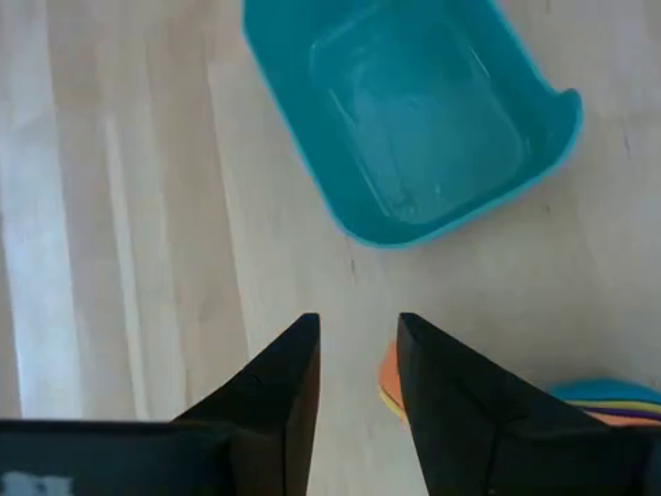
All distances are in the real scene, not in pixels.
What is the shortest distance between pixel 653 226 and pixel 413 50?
14.6 centimetres

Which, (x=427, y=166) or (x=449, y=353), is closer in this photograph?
(x=449, y=353)

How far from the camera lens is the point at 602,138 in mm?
214

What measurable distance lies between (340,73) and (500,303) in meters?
0.154

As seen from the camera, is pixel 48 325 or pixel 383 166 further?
pixel 48 325

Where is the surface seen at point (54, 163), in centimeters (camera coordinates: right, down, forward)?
(-21.6, -6.6, 33.9)

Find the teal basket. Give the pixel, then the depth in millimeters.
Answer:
(422, 124), 241 millimeters

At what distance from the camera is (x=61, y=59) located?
345mm

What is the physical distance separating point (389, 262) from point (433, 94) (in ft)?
0.305

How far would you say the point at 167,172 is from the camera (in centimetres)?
30.0

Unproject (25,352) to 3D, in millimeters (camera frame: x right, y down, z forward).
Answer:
(-237, 81, 334)

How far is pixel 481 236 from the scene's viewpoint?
0.230 meters

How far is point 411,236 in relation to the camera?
204 mm

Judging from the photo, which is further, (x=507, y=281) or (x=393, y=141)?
(x=393, y=141)

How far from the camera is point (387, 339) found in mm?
241

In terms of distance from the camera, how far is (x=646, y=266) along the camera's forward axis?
8.05 inches

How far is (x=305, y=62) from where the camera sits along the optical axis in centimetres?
25.8

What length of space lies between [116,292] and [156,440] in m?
0.306
